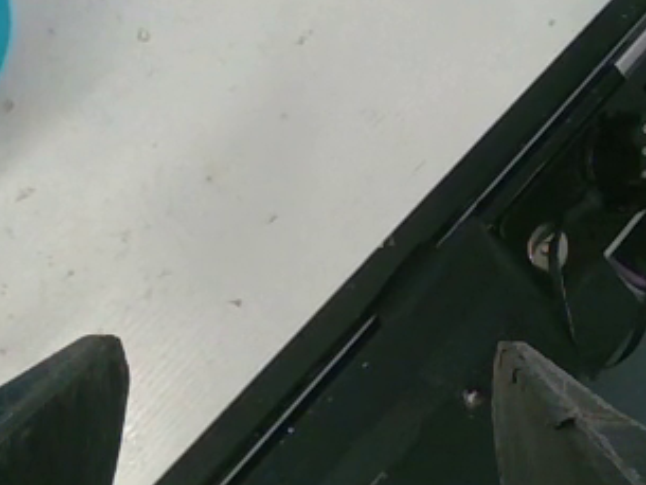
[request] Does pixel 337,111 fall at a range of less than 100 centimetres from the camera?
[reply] yep
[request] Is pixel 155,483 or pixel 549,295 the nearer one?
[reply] pixel 155,483
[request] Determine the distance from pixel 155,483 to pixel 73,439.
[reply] approx. 39.1 centimetres
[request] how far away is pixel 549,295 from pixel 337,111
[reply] approx. 18.2 centimetres
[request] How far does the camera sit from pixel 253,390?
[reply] approx. 51.3 centimetres
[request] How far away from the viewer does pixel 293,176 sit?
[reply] approx. 51.8 centimetres
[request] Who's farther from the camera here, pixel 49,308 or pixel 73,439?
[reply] pixel 49,308
